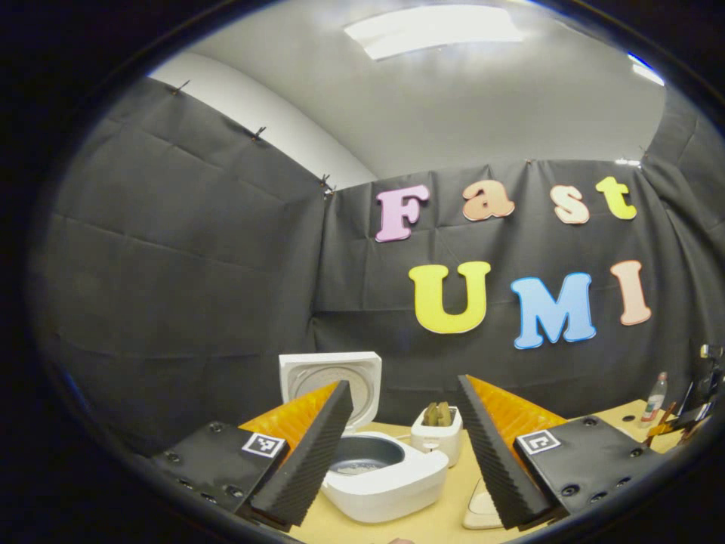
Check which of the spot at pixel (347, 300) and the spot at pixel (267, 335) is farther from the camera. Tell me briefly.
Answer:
The spot at pixel (347, 300) is farther.
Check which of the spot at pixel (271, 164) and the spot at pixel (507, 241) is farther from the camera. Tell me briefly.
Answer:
The spot at pixel (271, 164) is farther.
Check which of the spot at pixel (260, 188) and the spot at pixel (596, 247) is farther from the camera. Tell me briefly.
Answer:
The spot at pixel (260, 188) is farther.
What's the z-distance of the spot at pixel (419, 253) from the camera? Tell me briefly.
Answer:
It's 109.6 cm away.
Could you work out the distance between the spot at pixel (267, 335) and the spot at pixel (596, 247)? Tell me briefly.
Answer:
Approximately 153.3 cm.
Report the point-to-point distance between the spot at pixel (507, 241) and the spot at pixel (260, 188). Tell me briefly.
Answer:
Around 123.1 cm, point to point.
